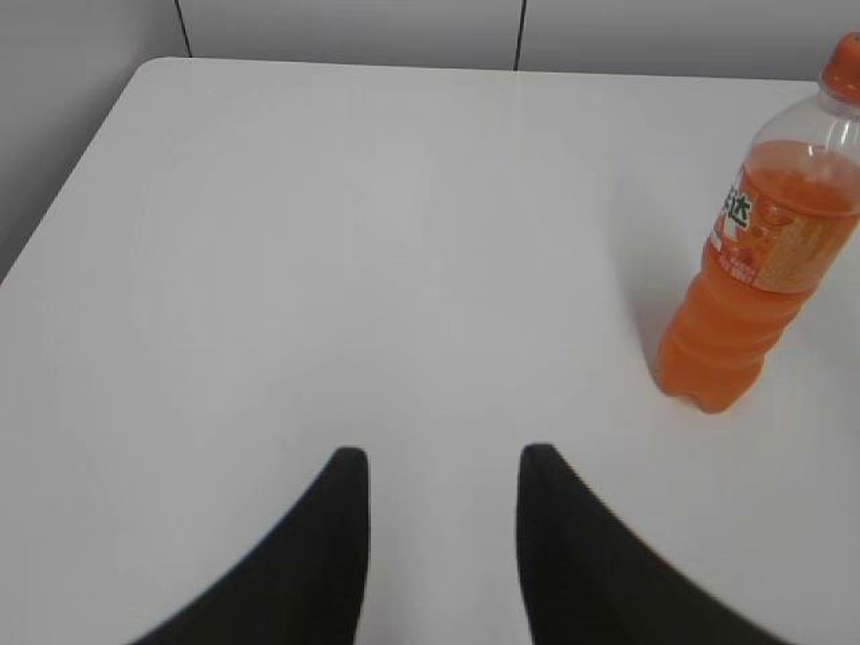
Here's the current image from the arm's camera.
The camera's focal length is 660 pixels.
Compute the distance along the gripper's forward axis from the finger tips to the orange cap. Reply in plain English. The orange cap: 20.9 cm.
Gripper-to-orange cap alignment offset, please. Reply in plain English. You'd go 17.5 cm to the right and 6.3 cm up.
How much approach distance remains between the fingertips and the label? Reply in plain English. About 21.8 cm, forward only.
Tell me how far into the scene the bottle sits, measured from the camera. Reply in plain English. Somewhere near 31.4 cm.
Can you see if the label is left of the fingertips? no
